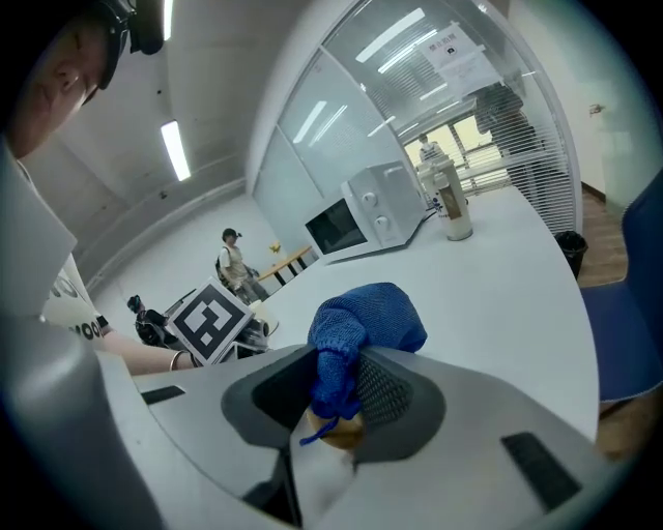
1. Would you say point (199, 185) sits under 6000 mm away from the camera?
Yep
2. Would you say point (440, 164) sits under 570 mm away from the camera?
Yep
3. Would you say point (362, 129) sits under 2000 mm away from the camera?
Yep
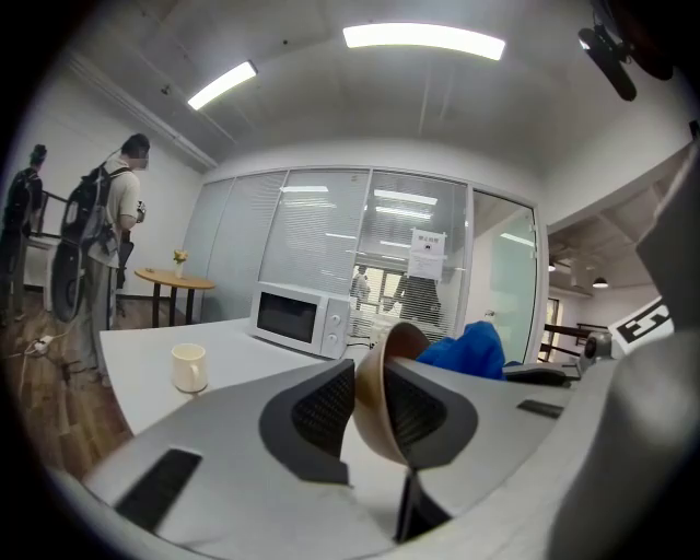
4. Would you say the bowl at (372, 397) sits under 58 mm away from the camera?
Nope
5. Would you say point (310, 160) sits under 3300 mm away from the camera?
Yep
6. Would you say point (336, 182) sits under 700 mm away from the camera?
Nope
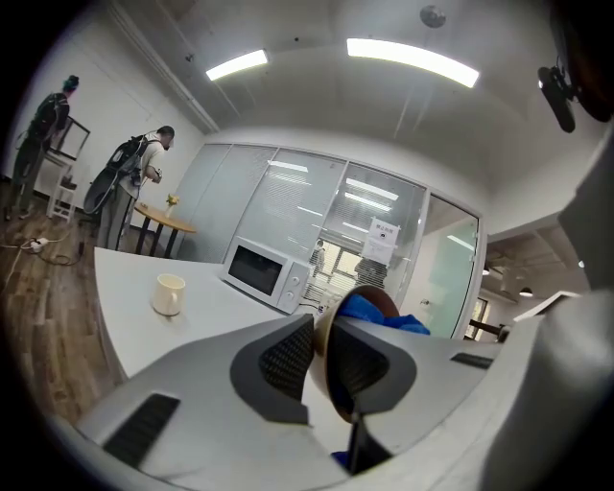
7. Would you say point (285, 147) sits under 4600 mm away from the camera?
Yep
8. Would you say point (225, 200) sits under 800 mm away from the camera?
Nope
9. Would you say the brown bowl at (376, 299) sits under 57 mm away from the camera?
Nope
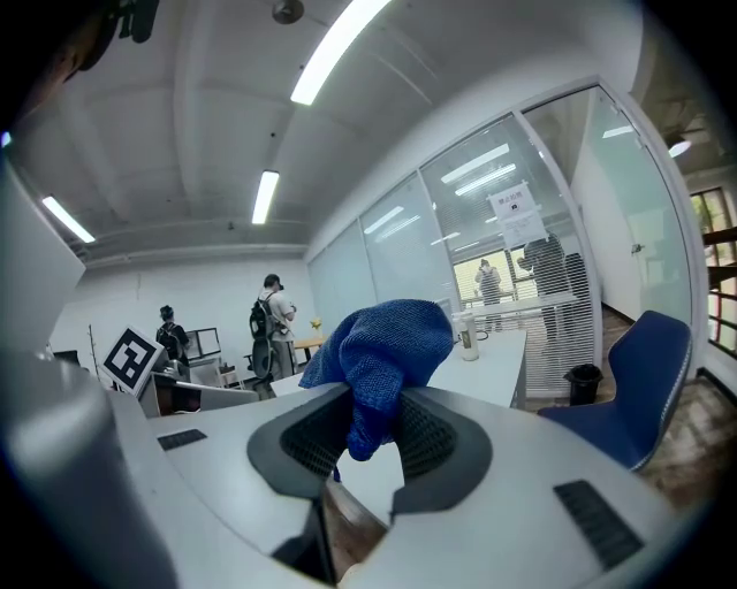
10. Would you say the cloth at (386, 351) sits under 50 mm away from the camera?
Nope
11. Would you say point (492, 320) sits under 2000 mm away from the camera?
Yep
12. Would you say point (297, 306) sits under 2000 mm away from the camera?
Nope
